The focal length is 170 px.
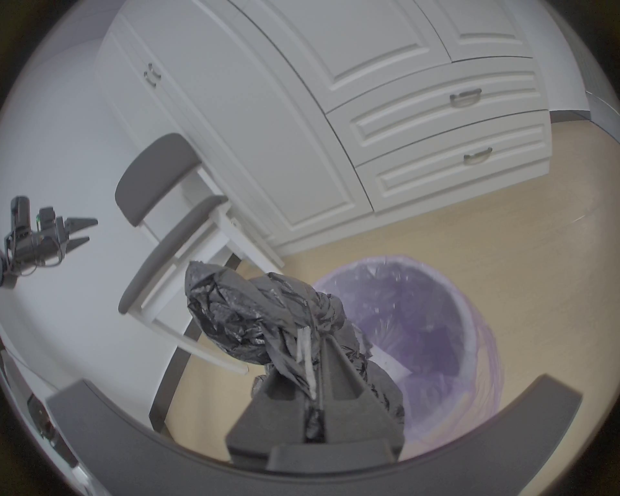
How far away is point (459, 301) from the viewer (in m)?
0.125

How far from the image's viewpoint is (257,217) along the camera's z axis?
2.371ft

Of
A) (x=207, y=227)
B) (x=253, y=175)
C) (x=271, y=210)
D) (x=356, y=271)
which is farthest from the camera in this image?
(x=271, y=210)

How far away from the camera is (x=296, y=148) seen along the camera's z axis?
479mm

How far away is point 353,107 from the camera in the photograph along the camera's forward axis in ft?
1.183

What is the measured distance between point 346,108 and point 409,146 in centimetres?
20.9

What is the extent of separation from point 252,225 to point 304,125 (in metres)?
0.498

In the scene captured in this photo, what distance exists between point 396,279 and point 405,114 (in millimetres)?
445

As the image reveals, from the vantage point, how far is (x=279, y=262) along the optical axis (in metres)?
0.811

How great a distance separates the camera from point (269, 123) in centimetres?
43.4

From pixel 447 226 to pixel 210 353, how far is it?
0.833 meters

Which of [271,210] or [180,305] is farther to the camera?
[180,305]

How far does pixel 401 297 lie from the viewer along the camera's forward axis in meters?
0.213

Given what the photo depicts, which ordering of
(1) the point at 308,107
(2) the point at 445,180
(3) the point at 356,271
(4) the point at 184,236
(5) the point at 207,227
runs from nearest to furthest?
(3) the point at 356,271 < (4) the point at 184,236 < (5) the point at 207,227 < (1) the point at 308,107 < (2) the point at 445,180

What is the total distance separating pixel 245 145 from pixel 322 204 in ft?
1.132

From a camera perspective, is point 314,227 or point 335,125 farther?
point 314,227

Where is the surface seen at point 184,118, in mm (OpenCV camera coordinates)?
(-470, -488, 430)

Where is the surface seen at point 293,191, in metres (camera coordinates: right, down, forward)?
(-0.061, -0.208, 0.597)

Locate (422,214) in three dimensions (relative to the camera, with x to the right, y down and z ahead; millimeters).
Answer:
(417, -127, 543)

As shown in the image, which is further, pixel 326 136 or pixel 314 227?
pixel 314 227

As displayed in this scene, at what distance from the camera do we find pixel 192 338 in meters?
0.760

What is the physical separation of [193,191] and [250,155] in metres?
0.373

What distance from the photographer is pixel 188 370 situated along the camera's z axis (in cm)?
63.2
